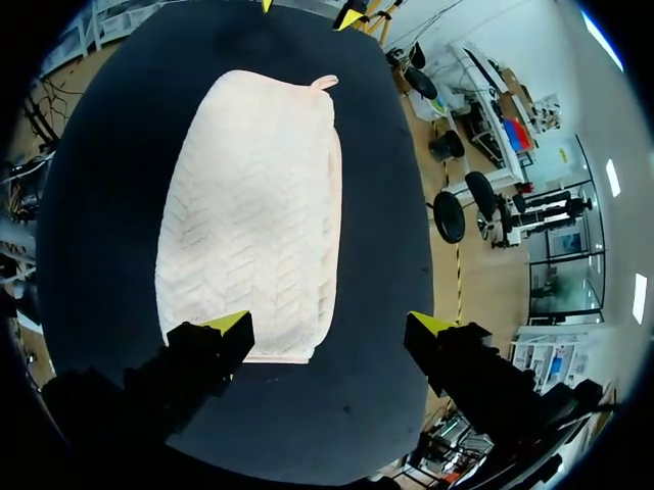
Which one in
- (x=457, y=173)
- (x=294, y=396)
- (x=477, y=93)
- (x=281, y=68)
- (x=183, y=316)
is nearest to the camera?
(x=183, y=316)

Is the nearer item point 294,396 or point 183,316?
point 183,316

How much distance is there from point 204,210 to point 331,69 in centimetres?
35.0

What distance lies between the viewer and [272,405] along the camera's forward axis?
0.206m

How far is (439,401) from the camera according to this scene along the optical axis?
4.379 ft

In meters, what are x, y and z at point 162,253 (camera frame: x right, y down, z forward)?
(-0.175, 0.011, 0.172)

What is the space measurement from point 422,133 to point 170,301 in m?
2.047

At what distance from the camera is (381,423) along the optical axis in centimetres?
27.3

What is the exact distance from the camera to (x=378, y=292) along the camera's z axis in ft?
0.979

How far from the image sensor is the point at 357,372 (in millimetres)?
266

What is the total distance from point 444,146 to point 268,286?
6.057 feet

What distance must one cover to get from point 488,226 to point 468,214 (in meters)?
0.433

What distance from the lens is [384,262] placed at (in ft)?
1.016

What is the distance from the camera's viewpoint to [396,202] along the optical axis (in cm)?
33.7

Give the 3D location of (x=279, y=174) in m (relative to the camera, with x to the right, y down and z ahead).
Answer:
(-0.063, -0.082, 0.242)

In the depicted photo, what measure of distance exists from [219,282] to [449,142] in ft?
6.256

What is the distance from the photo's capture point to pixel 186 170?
0.625ft

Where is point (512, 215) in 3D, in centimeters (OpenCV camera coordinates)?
(214.7, -32.6, 188.4)

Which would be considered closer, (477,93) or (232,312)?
(232,312)

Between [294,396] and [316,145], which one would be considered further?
[316,145]

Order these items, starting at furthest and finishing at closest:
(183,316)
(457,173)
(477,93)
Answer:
(457,173) → (477,93) → (183,316)

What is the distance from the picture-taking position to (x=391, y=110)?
37.2cm

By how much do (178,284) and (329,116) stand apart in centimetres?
29.9
